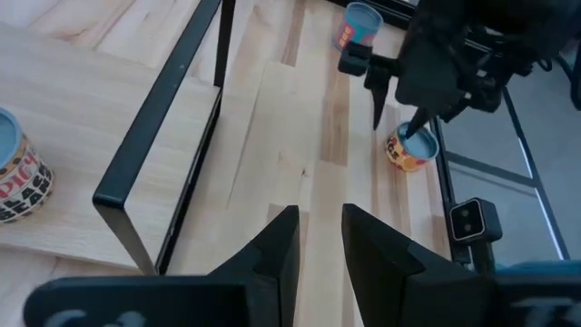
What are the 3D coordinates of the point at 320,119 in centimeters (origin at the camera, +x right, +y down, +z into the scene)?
(3.7, -6.5, 40.6)

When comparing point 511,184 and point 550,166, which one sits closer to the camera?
point 511,184

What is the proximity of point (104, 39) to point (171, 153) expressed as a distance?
0.713 feet

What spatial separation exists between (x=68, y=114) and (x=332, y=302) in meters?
0.300

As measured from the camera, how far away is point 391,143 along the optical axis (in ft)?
1.320

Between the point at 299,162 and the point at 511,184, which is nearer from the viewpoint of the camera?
the point at 299,162

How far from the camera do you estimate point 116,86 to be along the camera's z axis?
0.943 feet

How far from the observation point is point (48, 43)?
28.9 centimetres

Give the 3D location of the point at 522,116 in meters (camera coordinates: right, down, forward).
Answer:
(1.646, -0.358, 2.089)

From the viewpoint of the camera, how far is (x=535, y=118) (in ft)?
6.990

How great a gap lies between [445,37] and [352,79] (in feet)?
0.654

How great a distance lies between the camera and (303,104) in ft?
1.348

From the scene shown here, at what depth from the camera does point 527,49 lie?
245mm

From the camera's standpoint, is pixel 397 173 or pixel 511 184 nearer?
pixel 397 173

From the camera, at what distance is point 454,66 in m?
0.279

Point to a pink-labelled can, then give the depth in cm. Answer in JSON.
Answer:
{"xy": [360, 22], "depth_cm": 47.5}

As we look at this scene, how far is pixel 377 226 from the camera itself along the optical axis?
8.5cm

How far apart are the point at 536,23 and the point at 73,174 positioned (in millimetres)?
386
